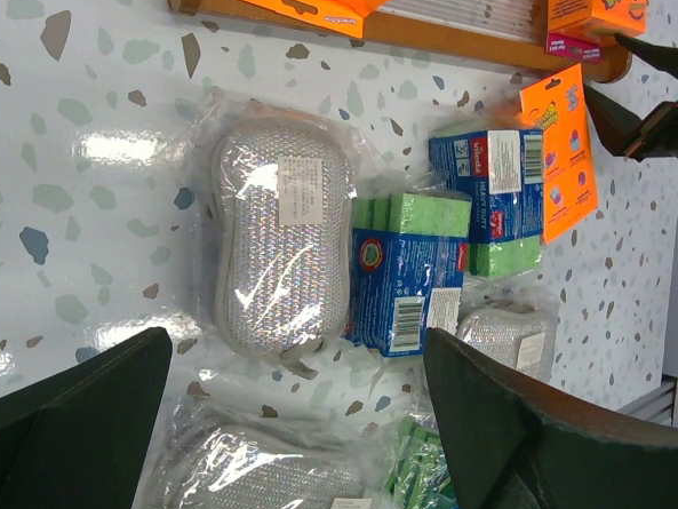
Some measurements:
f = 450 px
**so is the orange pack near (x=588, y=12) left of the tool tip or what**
no

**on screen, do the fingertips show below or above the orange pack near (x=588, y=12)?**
below

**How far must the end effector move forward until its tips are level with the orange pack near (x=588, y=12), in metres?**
0.34

